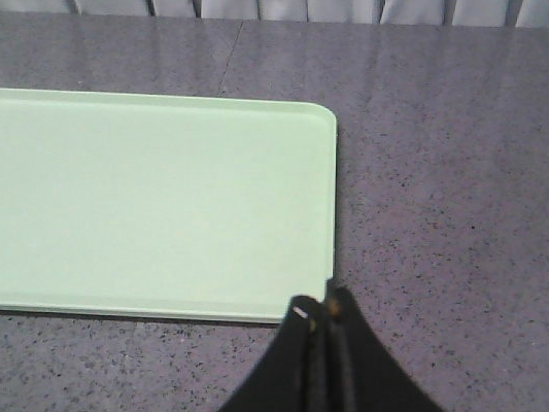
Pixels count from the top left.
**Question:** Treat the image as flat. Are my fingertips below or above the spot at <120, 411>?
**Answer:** In the image, the fingertips are above the spot at <120, 411>.

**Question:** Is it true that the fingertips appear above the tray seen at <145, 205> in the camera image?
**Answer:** No.

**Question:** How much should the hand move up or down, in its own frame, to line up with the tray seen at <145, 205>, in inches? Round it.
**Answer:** Move the gripper 3 in down.

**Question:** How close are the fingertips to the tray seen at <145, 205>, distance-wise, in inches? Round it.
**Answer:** Distance is 12 in.

